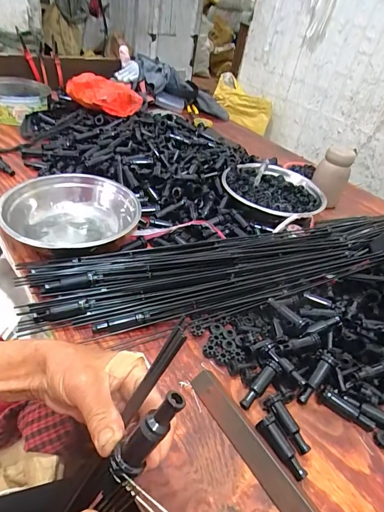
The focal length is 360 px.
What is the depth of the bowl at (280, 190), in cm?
81.5
